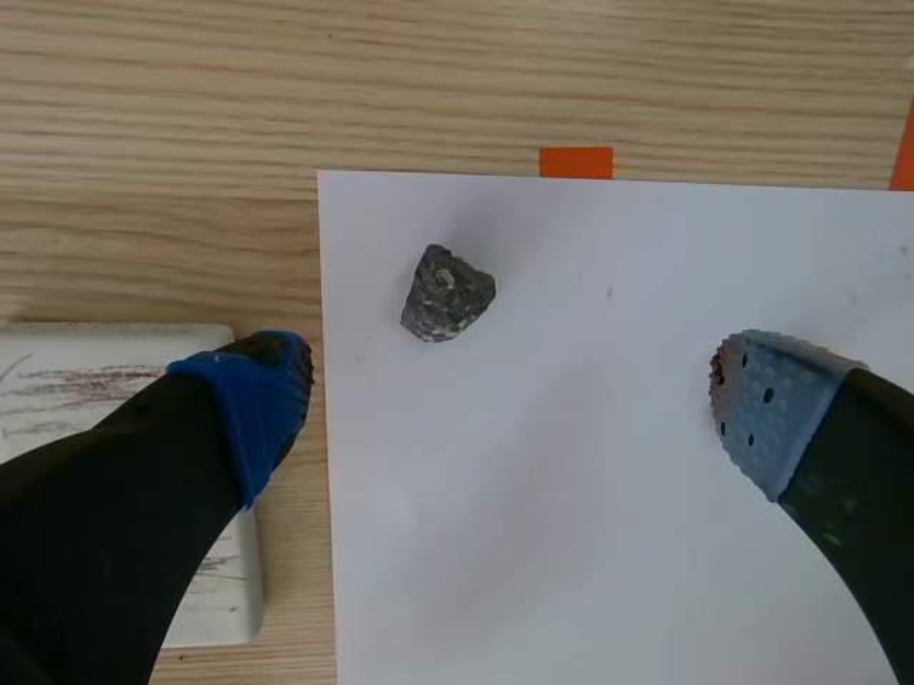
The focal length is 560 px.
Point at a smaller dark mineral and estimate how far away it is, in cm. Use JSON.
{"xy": [452, 293], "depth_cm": 13.7}
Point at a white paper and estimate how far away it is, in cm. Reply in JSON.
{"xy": [547, 520], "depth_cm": 18.5}
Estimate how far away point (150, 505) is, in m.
0.075
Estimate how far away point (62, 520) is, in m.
0.061
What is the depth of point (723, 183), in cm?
15.5
